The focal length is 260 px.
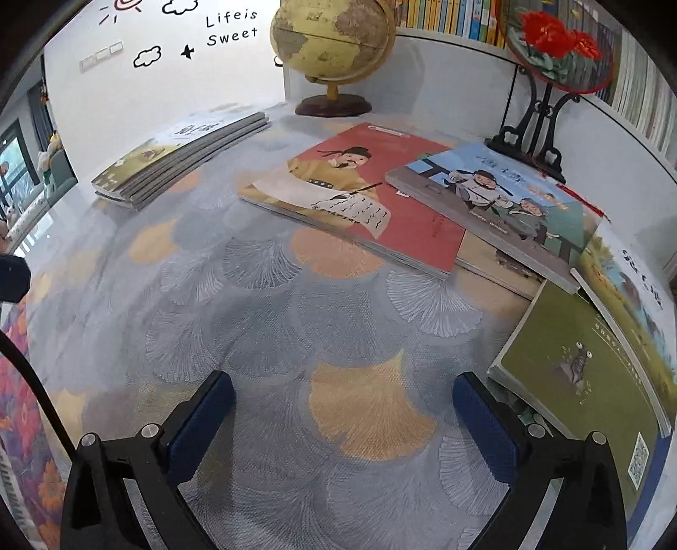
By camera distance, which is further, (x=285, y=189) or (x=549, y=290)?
(x=285, y=189)

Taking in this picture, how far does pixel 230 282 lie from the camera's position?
136 mm

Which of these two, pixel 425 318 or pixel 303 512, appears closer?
pixel 303 512

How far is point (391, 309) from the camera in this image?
128 millimetres

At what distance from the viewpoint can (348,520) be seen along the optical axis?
2.86 inches

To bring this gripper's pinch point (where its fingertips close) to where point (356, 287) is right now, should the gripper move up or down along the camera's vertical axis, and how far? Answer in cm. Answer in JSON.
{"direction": "up", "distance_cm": 4.3}

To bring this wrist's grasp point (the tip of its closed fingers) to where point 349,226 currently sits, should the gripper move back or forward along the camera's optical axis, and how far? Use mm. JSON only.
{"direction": "forward", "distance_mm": 29}

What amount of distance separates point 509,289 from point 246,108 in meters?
0.609

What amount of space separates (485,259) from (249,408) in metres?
0.155

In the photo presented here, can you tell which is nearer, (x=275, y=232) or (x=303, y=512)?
(x=303, y=512)

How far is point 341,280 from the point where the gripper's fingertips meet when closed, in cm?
4.7

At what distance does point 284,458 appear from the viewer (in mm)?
87

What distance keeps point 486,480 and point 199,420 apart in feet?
0.381

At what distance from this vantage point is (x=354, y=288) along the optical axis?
135 millimetres

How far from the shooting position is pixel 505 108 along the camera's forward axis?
0.289 m

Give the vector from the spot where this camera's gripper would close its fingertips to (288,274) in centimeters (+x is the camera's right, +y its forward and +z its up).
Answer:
(-3.0, 1.1, 5.0)

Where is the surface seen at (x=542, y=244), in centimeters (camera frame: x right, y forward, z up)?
(14.2, 14.2, 3.9)

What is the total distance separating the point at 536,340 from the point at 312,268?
4.89 inches

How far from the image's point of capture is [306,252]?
0.150 metres

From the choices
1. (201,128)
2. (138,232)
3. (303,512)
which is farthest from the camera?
(201,128)

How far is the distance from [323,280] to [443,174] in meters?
0.151

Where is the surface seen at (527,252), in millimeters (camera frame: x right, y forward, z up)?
(120, 137, 30)

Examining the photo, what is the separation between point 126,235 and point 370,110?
1.372ft

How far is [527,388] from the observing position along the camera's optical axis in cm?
8.7

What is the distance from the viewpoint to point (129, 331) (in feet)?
0.378

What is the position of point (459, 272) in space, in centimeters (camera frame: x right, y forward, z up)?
(6.9, 14.2, 1.6)

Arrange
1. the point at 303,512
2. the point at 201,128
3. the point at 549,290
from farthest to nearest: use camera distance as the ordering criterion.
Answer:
the point at 201,128, the point at 549,290, the point at 303,512
